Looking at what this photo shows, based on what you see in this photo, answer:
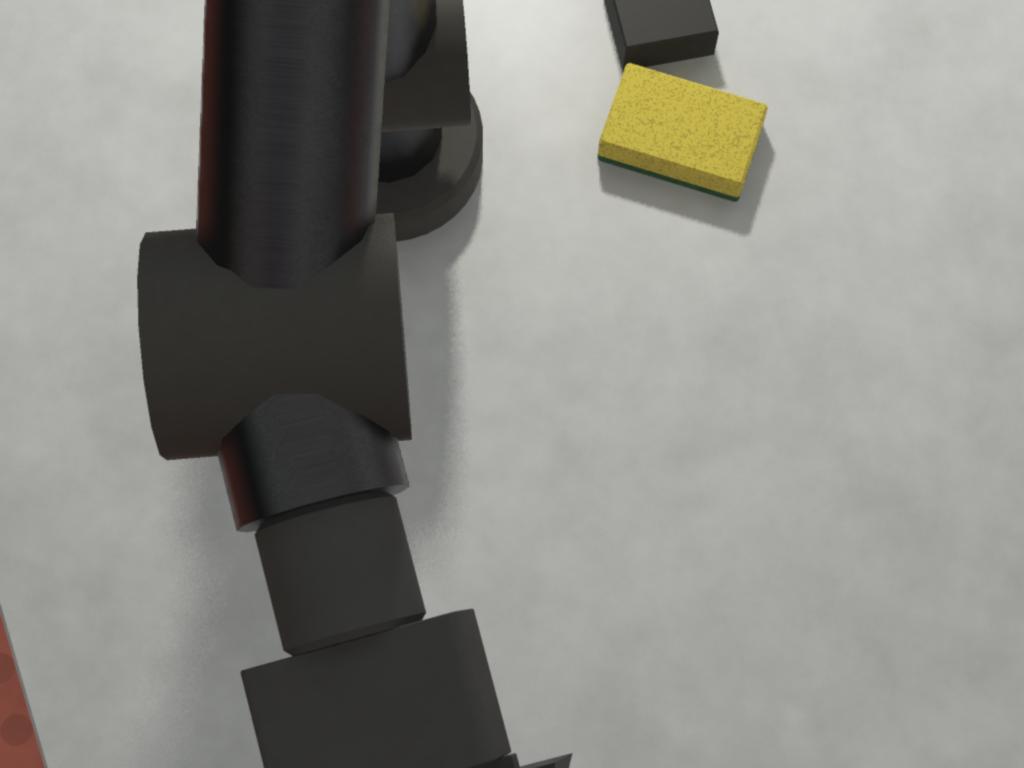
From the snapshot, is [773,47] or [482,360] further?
[773,47]

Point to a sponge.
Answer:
(681, 132)

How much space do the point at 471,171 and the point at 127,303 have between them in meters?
0.219

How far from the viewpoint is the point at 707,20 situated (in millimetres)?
1203

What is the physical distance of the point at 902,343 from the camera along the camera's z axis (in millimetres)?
1162

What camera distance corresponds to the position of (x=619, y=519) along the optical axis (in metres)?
1.122

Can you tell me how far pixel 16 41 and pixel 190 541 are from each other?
0.348 metres

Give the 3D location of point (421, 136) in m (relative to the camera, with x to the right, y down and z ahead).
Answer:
(-0.052, -0.142, 1.122)

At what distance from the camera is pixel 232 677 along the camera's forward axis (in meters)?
1.087

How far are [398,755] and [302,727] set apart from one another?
0.128ft

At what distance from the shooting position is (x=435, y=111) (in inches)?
41.71

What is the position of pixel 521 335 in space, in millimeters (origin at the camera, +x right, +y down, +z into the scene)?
(6, -29, 1161)

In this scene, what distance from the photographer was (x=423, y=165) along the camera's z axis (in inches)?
45.54

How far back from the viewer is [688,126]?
3.882ft

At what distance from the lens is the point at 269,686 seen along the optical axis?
742 mm

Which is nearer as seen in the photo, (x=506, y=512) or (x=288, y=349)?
(x=288, y=349)

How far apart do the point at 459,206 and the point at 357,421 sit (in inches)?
17.98

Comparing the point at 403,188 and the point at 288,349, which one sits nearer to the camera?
the point at 288,349
